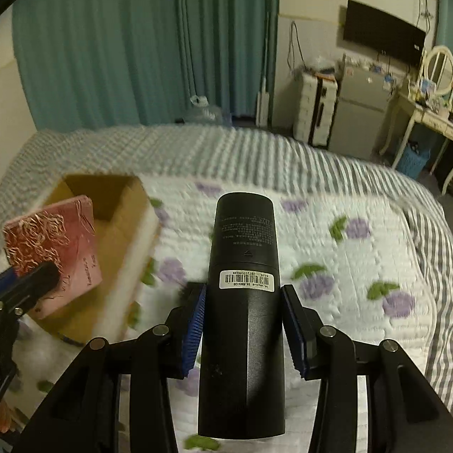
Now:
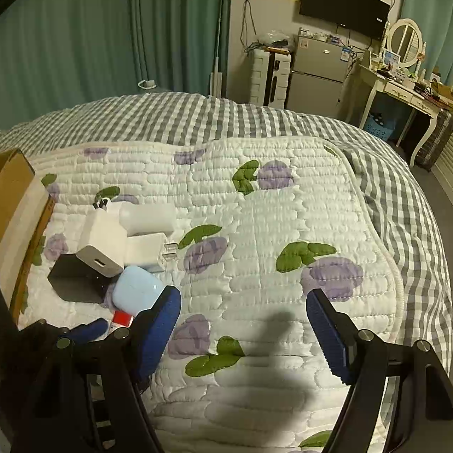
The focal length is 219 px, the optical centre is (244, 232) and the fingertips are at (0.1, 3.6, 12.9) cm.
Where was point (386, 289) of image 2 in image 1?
[427, 312]
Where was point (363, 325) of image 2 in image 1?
[414, 332]
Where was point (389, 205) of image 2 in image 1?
[429, 253]
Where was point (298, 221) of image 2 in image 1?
[377, 267]
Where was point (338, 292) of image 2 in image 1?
[402, 313]
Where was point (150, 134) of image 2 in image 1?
[255, 178]
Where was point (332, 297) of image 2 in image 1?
[399, 316]
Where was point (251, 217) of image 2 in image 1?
[346, 261]
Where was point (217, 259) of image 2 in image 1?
[328, 291]
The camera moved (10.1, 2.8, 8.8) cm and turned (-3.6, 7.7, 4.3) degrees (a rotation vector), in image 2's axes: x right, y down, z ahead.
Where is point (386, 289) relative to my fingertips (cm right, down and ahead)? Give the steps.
Same point in image 1: (427, 312)
Lens distortion: too large to triangulate
Estimated depth ≈ 12.7 cm
Right of the camera ≈ 10.1 cm
Down from the camera ≈ 4.1 cm
Offset = (right, down, depth) - fingertips = (10.1, 4.1, 12.7) - (0.1, 3.6, 12.9) = (10.0, 0.5, -0.2) cm
Would the fingertips close on that exact spot? no
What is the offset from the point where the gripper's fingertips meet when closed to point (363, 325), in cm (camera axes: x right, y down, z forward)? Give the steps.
Same point in image 1: (414, 332)
Lens distortion: too large to triangulate
Estimated depth ≈ 11.9 cm
Right of the camera ≈ 7.8 cm
Down from the camera ≈ 6.2 cm
Offset = (right, down, depth) - fingertips = (7.8, 6.2, 11.9) - (0.1, 3.6, 12.9) = (7.7, 2.6, -1.0) cm
Would the fingertips close on that exact spot? no
